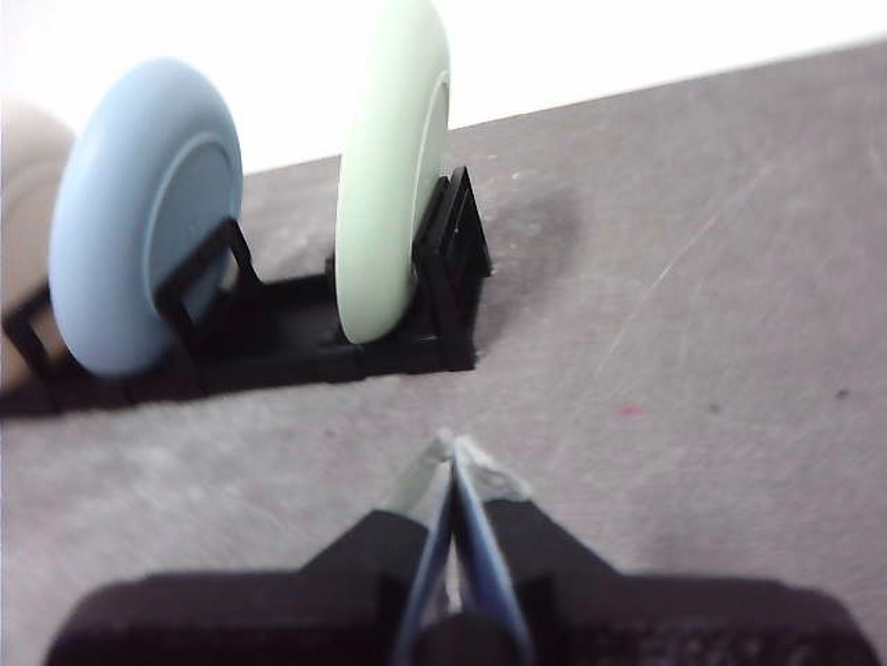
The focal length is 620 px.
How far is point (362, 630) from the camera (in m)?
0.053
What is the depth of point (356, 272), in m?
0.292
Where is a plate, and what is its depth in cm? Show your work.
Position in the image: (153, 179)
Edges: (69, 349), (207, 81)
Span in the image = sqrt((207 - 69)^2 + (349 - 81)^2) = 301 px
True span: about 17.6 cm
Distance = focal length * true span / span in the image = 620 * 17.6 / 301 = 36.3 cm
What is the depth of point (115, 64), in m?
0.781
